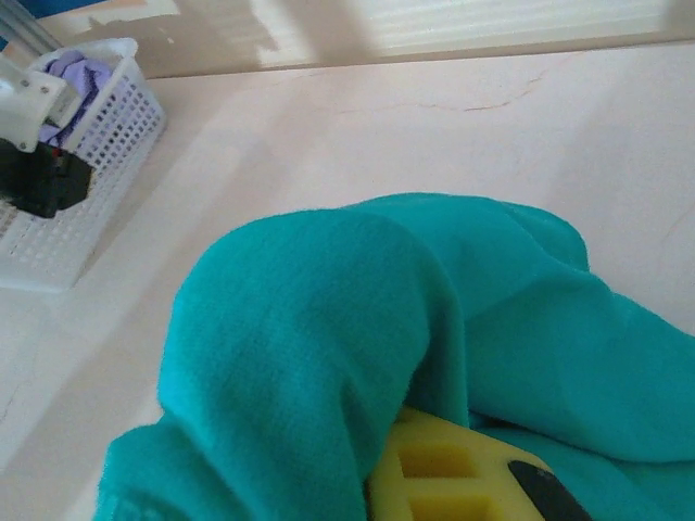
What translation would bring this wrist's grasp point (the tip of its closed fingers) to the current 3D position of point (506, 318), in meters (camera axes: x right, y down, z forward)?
(0.049, -0.015, 0.040)

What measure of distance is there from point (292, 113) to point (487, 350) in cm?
42.4

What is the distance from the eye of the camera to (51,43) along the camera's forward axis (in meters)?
0.67

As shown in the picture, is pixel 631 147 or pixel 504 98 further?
pixel 504 98

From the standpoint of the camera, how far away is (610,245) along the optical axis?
0.956 ft

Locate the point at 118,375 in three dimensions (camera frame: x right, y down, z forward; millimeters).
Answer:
(-226, 114, 423)

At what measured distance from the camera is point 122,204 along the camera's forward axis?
0.55 m

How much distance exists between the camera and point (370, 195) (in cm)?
39.5

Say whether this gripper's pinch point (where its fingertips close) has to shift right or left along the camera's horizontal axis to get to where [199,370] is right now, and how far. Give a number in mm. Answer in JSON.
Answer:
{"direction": "left", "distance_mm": 20}

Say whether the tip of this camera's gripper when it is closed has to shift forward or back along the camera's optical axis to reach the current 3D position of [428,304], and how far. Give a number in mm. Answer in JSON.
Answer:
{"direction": "back", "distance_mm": 18}

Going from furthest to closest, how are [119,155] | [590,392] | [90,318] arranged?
[119,155]
[90,318]
[590,392]

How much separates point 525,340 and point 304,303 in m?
0.10

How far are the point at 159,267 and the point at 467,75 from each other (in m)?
0.38

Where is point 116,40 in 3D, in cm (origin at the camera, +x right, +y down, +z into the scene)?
(-28.6, -27.6, 52.9)

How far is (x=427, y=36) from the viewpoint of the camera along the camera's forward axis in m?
0.43

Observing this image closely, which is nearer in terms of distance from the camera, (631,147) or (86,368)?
(631,147)

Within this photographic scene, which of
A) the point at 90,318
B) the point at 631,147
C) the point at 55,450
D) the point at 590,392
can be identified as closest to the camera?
the point at 590,392

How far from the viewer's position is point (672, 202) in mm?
288

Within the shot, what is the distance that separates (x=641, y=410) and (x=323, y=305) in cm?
17.2

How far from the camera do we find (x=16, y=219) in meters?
0.42

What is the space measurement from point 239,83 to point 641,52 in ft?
1.47

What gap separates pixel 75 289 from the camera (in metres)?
0.51

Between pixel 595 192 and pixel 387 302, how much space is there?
0.31 meters

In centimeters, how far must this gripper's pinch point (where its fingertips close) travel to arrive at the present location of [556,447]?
10.9

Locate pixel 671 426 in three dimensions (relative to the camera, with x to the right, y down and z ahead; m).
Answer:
(0.133, 0.068, 0.173)

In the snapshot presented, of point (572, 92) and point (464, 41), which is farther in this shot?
point (464, 41)

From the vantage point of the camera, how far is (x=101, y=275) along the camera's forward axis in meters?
0.50
